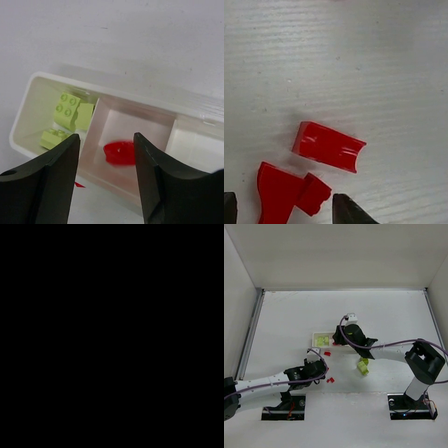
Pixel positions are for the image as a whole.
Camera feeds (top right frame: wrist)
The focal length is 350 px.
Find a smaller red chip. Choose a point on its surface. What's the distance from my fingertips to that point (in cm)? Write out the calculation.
Where the fingertips would meet: pixel (287, 198), depth ≈ 14.9 cm
Smaller red chip: pixel (314, 193), depth ≈ 15.9 cm
Forward = object depth - fingertip depth = 15.9 - 14.9 = 1.0 cm
Right of the fingertips ≈ 1.2 cm
Down from the fingertips ≈ -0.1 cm
Distance = sqrt(forward^2 + right^2 + down^2) = sqrt(1.0^2 + 1.2^2 + (-0.1)^2) = 1.6 cm
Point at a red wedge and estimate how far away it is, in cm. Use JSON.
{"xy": [277, 200], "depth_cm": 15.8}
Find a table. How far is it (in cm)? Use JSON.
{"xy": [443, 76], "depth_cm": 17.9}
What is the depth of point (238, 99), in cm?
16.1
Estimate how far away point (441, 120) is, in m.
0.181
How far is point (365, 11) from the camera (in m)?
0.167
